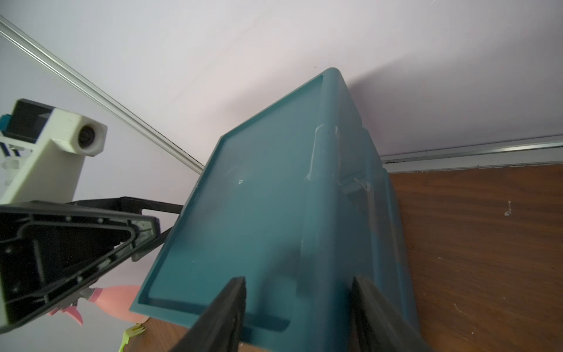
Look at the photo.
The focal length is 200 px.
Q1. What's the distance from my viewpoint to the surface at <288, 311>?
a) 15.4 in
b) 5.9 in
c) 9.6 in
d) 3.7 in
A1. d

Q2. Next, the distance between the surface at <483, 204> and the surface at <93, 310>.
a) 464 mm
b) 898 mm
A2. b

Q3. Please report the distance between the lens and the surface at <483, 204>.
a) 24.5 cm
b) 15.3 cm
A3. a

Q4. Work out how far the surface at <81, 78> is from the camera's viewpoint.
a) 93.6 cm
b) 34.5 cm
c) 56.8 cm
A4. c

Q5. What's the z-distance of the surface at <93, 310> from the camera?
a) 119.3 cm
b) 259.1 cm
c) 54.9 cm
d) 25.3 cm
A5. c

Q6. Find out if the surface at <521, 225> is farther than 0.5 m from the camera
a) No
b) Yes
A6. a

